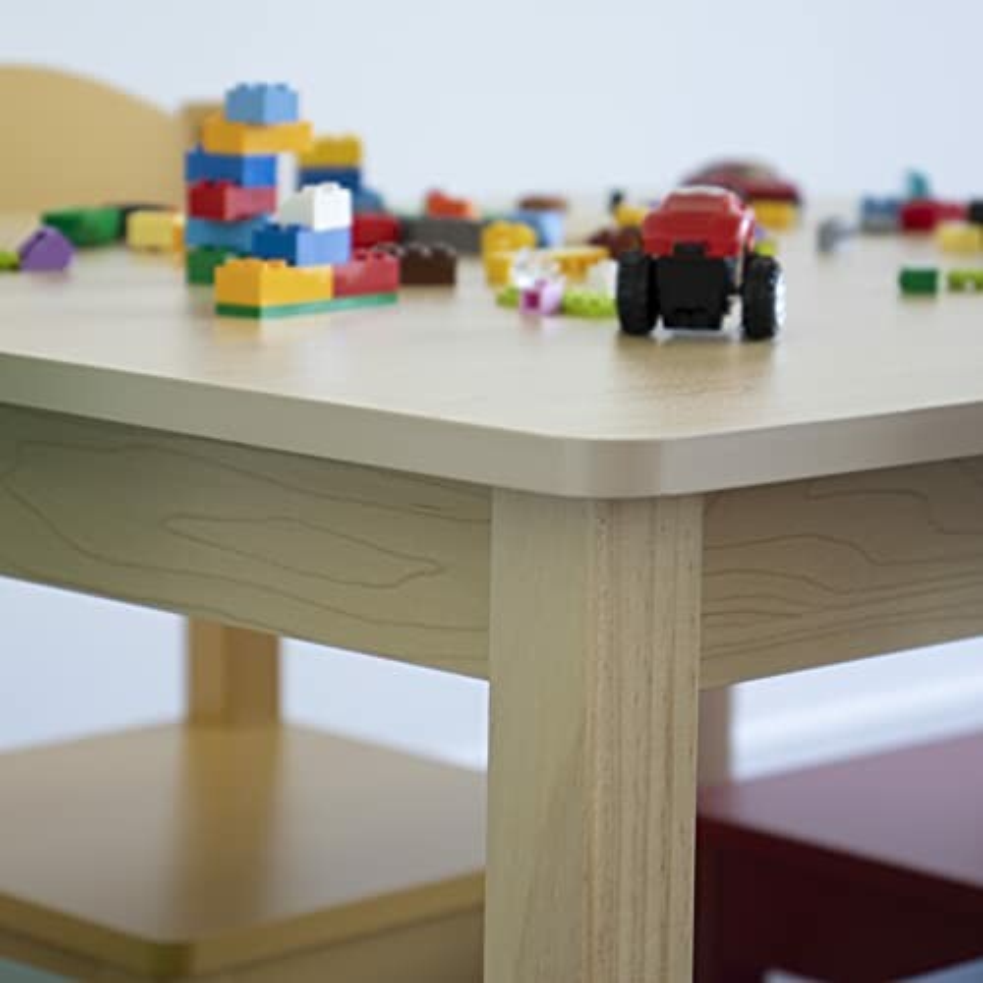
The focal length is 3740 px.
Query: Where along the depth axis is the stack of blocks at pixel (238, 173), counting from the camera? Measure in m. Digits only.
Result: 2.124
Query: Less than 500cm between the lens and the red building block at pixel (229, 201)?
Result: Yes.
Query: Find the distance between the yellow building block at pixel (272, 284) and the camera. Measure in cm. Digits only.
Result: 192.0
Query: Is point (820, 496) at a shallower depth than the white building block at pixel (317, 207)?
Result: Yes.
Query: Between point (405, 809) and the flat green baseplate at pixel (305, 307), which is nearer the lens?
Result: flat green baseplate at pixel (305, 307)
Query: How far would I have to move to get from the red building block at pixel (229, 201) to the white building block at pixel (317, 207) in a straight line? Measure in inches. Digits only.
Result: 7.4
